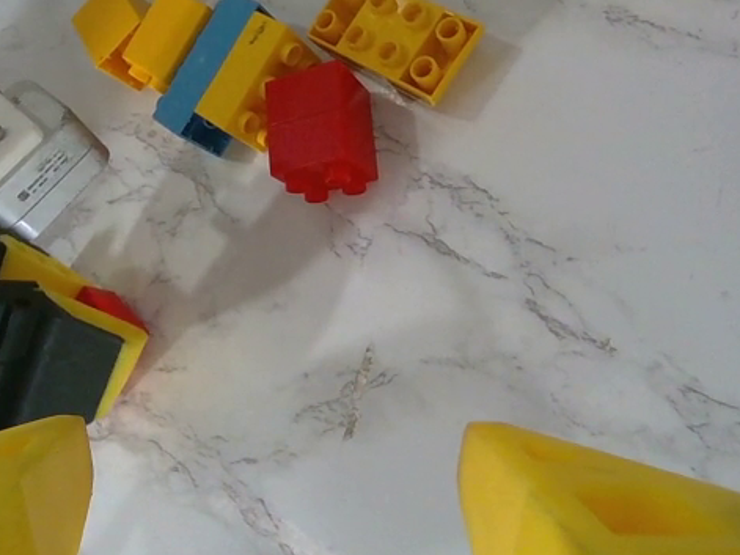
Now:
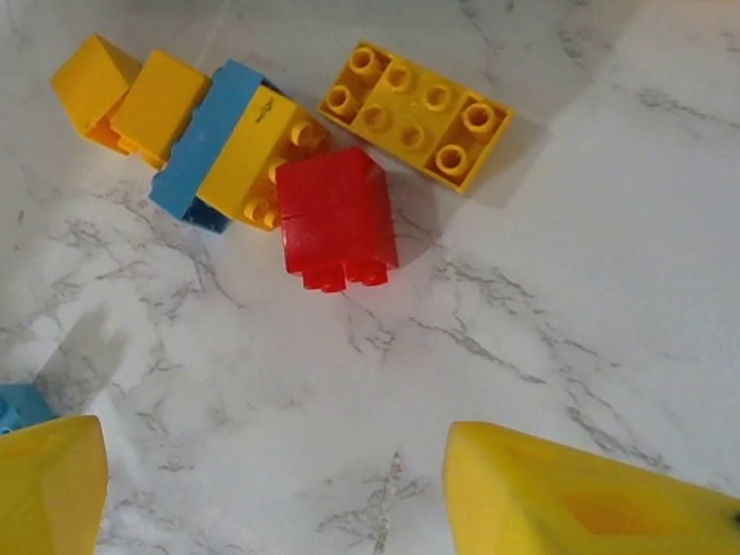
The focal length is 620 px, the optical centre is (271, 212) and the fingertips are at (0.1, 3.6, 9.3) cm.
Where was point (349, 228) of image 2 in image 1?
[328, 134]
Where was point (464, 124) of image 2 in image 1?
[436, 38]
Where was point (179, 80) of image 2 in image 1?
[184, 11]
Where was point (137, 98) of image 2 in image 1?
[146, 28]
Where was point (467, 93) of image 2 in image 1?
[442, 11]
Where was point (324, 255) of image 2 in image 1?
[305, 160]
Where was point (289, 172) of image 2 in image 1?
[277, 85]
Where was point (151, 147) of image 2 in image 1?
[158, 72]
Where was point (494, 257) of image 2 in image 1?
[464, 165]
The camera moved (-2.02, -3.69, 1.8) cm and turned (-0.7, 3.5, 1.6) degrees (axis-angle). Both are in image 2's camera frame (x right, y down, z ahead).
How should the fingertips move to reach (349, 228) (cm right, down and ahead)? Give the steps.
Match in image 1: (328, 134)
Lens distortion: small
Without the rotation = (328, 134) rotated by (0.7, -3.5, -1.6) degrees = (288, 126)
Disparity in y = 126 - 228 = -102 px
Pixels from centre = 126 - 212 = -86 px
Depth = (focal length * move down - pixels from centre * move ahead) / disparity = (620 * (-3.69) - (-86) * 1.8) / (-102) = (-2287.8 - (-154.8)) / (-102) = -2133 / (-102) = 20.9 cm
Right of the camera = (x - centre x) * depth / focal length = (349 - 271) * 20.9 / 620 = 2.6 cm
Down from the camera = (y - centre y) * depth / focal length = (228 - 212) * 20.9 / 620 = 0.5 cm
Offset = (right, down, depth) - fingertips = (2.6, 0.5, 20.9) - (0.1, 3.6, 9.3) = (2.5, -3.1, 11.6) cm
Would the fingertips close on that exact spot? no
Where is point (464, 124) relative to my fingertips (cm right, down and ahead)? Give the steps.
Match in image 1: (436, 38)
Lens distortion: small
Without the rotation = (436, 38) rotated by (0.7, -3.5, -1.6) degrees = (392, 28)
Disparity in y = 28 - 124 = -96 px
Pixels from centre = 28 - 212 = -184 px
Depth = (focal length * move down - pixels from centre * move ahead) / disparity = (620 * (-3.69) - (-184) * 1.8) / (-96) = (-2287.8 - (-331.2)) / (-96) = -1956.6 / (-96) = 20.4 cm
Right of the camera = (x - centre x) * depth / focal length = (464 - 271) * 20.4 / 620 = 6.4 cm
Down from the camera = (y - centre y) * depth / focal length = (124 - 212) * 20.4 / 620 = -2.9 cm
Offset = (right, down, depth) - fingertips = (6.4, -2.9, 20.4) - (0.1, 3.6, 9.3) = (6.3, -6.5, 11.1) cm
Would the fingertips close on that exact spot? no
